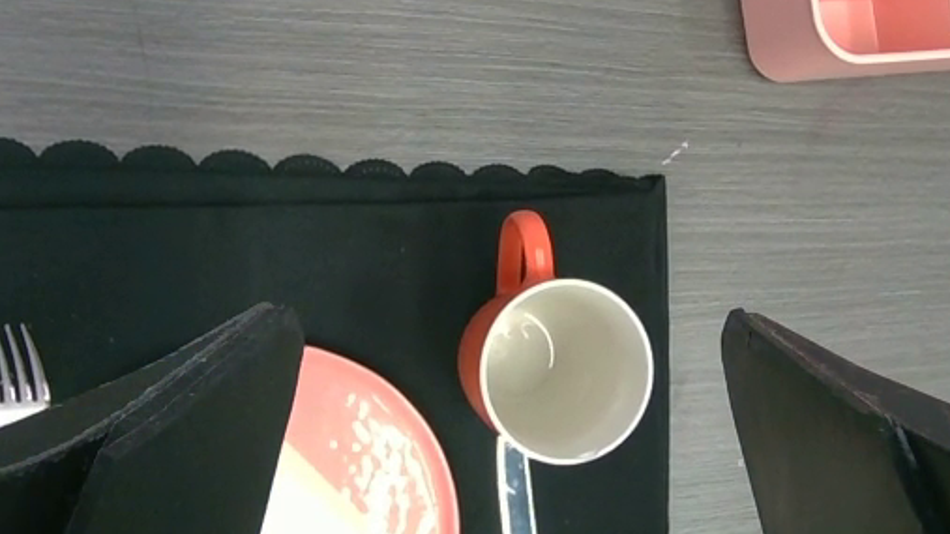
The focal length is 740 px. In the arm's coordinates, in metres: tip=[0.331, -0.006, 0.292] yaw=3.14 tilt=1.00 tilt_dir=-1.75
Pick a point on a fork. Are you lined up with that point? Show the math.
Fork: pixel (14, 385)
Where the gripper would land, going straight down: (386, 312)
Error right in the picture ≈ -0.179 m
Error up in the picture ≈ -0.035 m
Picture right, in the arm's axes = (cos(yaw), sin(yaw)) = (cos(3.14), sin(3.14)) = (-1.000, 0.002)
Picture up, in the arm's axes = (-sin(yaw), cos(yaw)) = (-0.002, -1.000)
Move = error right * picture right + error up * picture up = -0.179 * (-1.000, 0.002) + (-0.035) * (-0.002, -1.000) = (0.179, 0.035) m
Goal = tip + move = (0.331, -0.006) + (0.179, 0.035) = (0.510, 0.029) m
Length of the move = sqrt(0.179^2 + 0.035^2) = 0.182 m
Lined up (within 0.02 m)? 0.182 >= 0.02, so no
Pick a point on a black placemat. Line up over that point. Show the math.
Black placemat: pixel (122, 259)
Where the gripper would land, going straight down: (386, 312)
Error right in the picture ≈ -0.133 m
Error up in the picture ≈ 0.027 m
Picture right, in the arm's axes = (cos(yaw), sin(yaw)) = (cos(3.14), sin(3.14)) = (-1.000, 0.002)
Picture up, in the arm's axes = (-sin(yaw), cos(yaw)) = (-0.002, -1.000)
Move = error right * picture right + error up * picture up = -0.133 * (-1.000, 0.002) + 0.027 * (-0.002, -1.000) = (0.133, -0.027) m
Goal = tip + move = (0.331, -0.006) + (0.133, -0.027) = (0.464, -0.033) m
Length of the move = sqrt(0.133^2 + (-0.027)^2) = 0.136 m
Already lined up (within 0.02 m)? 0.136 >= 0.02, so no
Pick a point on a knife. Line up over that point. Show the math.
Knife: pixel (518, 521)
Where the gripper would land, going straight down: (386, 312)
Error right in the picture ≈ 0.077 m
Error up in the picture ≈ -0.120 m
Picture right, in the arm's axes = (cos(yaw), sin(yaw)) = (cos(3.14), sin(3.14)) = (-1.000, 0.002)
Picture up, in the arm's axes = (-sin(yaw), cos(yaw)) = (-0.002, -1.000)
Move = error right * picture right + error up * picture up = 0.077 * (-1.000, 0.002) + (-0.120) * (-0.002, -1.000) = (-0.077, 0.120) m
Goal = tip + move = (0.331, -0.006) + (-0.077, 0.120) = (0.254, 0.114) m
Length of the move = sqrt((-0.077)^2 + 0.120^2) = 0.143 m
Already lined up (within 0.02 m)? 0.143 >= 0.02, so no
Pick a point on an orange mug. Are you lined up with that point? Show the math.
Orange mug: pixel (555, 356)
Where the gripper would land, going straight down: (386, 312)
Error right in the picture ≈ 0.094 m
Error up in the picture ≈ -0.026 m
Picture right, in the arm's axes = (cos(yaw), sin(yaw)) = (cos(3.14), sin(3.14)) = (-1.000, 0.002)
Picture up, in the arm's axes = (-sin(yaw), cos(yaw)) = (-0.002, -1.000)
Move = error right * picture right + error up * picture up = 0.094 * (-1.000, 0.002) + (-0.026) * (-0.002, -1.000) = (-0.094, 0.026) m
Goal = tip + move = (0.331, -0.006) + (-0.094, 0.026) = (0.237, 0.020) m
Length of the move = sqrt((-0.094)^2 + 0.026^2) = 0.098 m
Lined up (within 0.02 m)? 0.098 >= 0.02, so no
